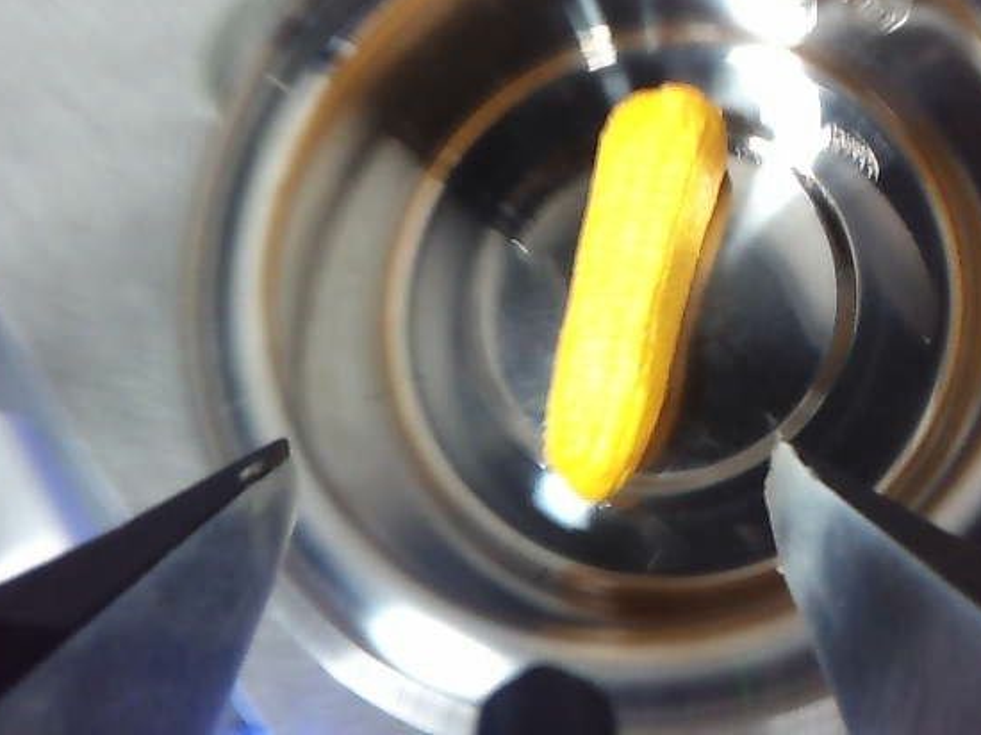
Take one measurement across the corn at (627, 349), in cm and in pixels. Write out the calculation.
True span ≈ 13.1 cm
Edges: (596, 504), (681, 84)
Span in pixels = √((681 - 596)² + (504 - 84)²) = 429 px
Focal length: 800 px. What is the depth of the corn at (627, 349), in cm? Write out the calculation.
Distance = focal length · true span / span in pixels = 800 · 13.1 / 429 = 24.4 cm
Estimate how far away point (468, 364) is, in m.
0.284
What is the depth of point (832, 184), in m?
0.262
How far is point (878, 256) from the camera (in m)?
0.251
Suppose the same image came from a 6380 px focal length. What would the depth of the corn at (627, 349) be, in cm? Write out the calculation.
Distance = focal length · true span / span in pixels = 6380 · 13.1 / 429 = 194.8 cm
